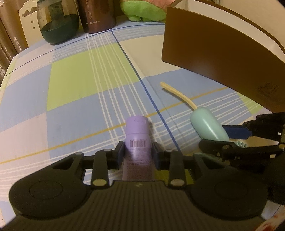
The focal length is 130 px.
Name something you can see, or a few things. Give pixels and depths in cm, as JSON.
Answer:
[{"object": "purple tube", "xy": [137, 137], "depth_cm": 14.0}]

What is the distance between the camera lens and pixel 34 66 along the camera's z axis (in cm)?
25.8

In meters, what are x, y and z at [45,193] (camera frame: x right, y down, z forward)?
(-0.045, 0.038, 0.043)

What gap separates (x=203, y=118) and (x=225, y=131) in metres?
0.037

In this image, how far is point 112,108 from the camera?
0.653 feet

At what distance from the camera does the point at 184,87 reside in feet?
0.718

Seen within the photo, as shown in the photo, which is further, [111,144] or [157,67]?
[157,67]

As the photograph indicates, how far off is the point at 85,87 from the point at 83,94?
1.7 cm

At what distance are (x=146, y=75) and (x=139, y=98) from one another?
53 mm

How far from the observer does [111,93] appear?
21.3 centimetres

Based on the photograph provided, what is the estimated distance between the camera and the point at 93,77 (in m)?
0.231

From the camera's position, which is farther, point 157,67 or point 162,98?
point 157,67

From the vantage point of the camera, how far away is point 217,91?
0.711 feet

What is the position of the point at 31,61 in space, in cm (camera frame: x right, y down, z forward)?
(-31.5, -15.0, 27.1)

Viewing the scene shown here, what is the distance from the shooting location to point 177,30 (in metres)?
0.180

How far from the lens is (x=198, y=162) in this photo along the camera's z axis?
7.7cm

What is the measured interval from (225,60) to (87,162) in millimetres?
244
